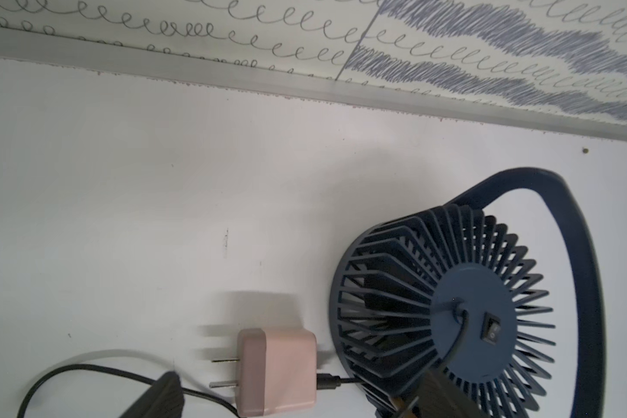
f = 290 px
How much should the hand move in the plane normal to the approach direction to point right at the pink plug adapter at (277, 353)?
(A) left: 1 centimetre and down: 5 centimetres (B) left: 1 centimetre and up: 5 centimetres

(A) left: 1 centimetre and down: 5 centimetres

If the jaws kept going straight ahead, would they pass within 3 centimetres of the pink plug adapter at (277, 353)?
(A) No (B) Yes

(A) No

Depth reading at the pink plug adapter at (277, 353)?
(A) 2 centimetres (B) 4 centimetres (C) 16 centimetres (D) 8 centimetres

(C) 16 centimetres

